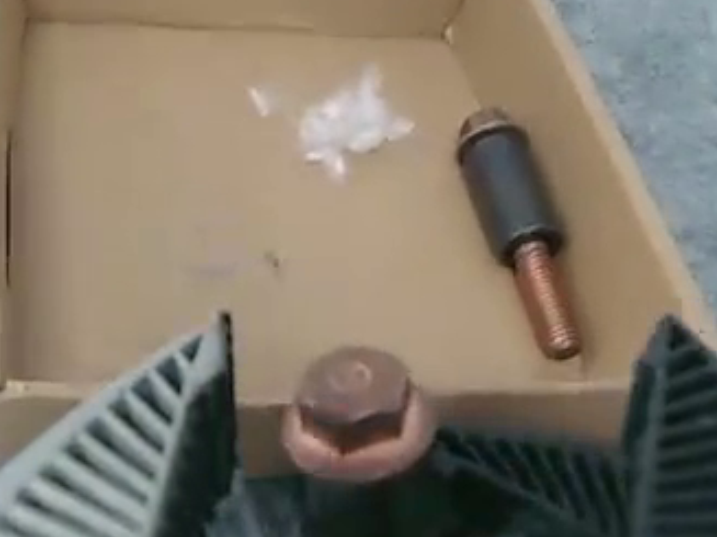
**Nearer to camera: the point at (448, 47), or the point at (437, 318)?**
It looks like the point at (437, 318) is nearer.

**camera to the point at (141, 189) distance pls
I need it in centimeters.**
25.0 centimeters from the camera.

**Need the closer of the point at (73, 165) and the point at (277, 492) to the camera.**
The point at (277, 492), it seems.

